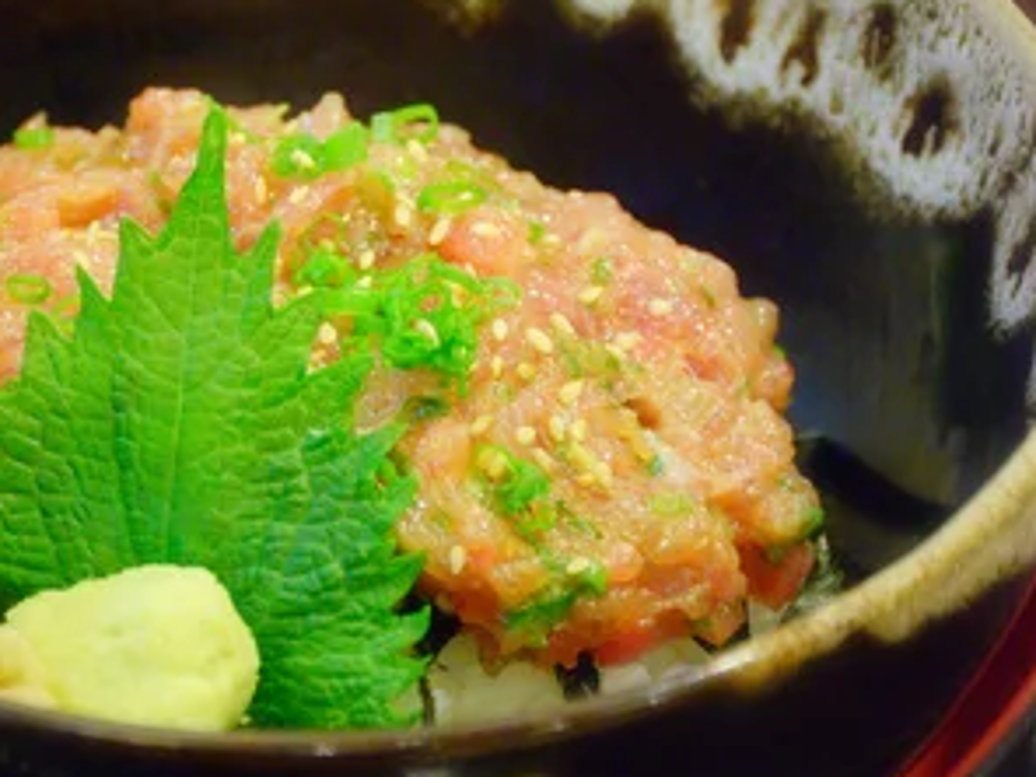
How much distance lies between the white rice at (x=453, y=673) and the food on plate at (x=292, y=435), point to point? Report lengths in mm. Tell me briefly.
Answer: Somewhere around 37 millimetres.
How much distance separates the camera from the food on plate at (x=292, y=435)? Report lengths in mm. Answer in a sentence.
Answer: It's 348 millimetres away.
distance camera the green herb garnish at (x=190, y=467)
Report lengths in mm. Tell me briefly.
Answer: 343 millimetres, roughly.
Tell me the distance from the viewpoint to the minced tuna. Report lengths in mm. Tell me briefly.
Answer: Roughly 369 millimetres.
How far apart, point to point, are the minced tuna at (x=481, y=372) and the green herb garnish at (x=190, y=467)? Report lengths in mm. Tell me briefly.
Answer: ~41 millimetres
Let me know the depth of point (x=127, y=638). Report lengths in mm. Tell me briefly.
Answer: Around 315 millimetres.
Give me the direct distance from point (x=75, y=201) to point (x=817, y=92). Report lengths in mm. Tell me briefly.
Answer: approx 89 millimetres
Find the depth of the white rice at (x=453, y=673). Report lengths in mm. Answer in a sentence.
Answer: It's roughly 368 millimetres from the lens.
